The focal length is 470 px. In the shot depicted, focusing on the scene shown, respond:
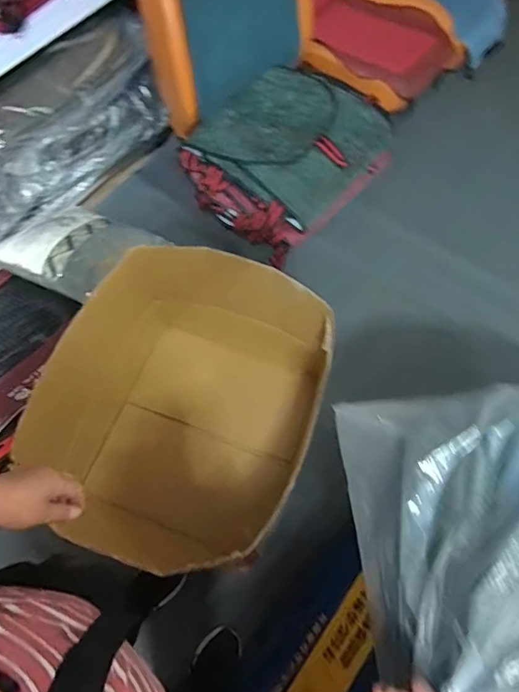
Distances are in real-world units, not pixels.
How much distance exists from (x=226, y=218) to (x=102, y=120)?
0.479 metres

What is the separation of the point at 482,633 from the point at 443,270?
1299 millimetres

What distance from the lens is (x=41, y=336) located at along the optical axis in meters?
1.292

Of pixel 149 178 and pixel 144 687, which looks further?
pixel 149 178

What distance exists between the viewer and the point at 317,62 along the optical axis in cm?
149.7

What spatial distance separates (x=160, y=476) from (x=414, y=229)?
112.8 cm

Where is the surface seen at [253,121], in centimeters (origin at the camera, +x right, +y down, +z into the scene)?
(-1.7, -65.4, 134.7)

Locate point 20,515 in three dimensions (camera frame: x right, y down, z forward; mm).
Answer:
(-234, 165, 462)

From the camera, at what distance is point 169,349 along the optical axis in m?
1.296

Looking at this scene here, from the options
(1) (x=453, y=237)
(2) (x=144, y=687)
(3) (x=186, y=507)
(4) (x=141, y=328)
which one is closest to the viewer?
(2) (x=144, y=687)

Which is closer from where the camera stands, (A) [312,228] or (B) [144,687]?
(B) [144,687]

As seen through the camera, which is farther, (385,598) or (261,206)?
(261,206)

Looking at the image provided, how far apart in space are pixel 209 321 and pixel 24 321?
0.519m

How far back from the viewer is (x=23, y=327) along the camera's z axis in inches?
51.03

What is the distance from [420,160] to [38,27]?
1214mm

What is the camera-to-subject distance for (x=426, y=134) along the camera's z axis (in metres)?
1.762

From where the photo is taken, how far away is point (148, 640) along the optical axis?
3.553 feet

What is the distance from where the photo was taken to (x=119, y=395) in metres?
1.258

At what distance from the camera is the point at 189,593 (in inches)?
44.09

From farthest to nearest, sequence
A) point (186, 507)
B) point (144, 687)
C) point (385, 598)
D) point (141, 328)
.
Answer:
point (141, 328) > point (186, 507) > point (385, 598) > point (144, 687)

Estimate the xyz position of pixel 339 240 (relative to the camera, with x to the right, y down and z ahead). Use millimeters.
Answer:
(271, -359, 1572)

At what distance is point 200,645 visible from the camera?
1.063 metres

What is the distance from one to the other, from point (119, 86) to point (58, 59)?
0.178 metres
